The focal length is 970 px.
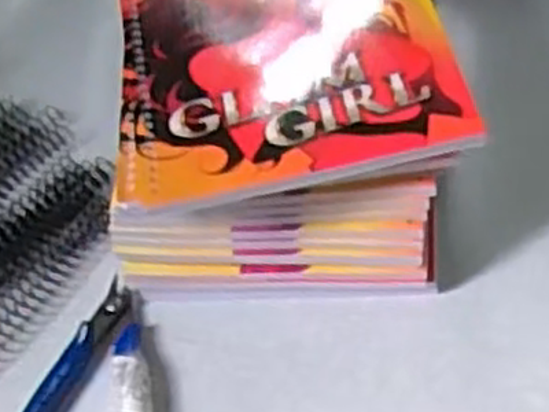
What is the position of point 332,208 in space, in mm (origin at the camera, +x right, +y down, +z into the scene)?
(26, 1, 439)

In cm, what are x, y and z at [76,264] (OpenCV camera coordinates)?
(-10.2, 3.1, 51.0)

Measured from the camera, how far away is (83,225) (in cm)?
52.5

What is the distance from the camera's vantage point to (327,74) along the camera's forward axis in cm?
44.4

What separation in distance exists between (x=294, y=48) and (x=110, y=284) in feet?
0.494

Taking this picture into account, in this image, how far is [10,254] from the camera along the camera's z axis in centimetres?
51.6

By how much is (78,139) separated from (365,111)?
0.213 meters

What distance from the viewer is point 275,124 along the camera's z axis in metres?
0.427

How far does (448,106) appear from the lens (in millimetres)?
416

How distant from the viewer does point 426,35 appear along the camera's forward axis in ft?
1.468

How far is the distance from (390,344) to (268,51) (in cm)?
14.8

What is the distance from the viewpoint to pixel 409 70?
1.420ft

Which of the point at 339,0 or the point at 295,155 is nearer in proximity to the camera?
the point at 295,155

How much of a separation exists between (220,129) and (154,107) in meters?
0.033

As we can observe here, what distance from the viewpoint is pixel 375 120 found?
42.0 cm

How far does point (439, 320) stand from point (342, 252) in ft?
0.192

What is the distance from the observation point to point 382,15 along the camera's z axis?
1.511 feet

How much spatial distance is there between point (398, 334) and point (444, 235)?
6.0 cm

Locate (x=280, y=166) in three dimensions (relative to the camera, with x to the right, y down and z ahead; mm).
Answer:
(3, -16, 412)
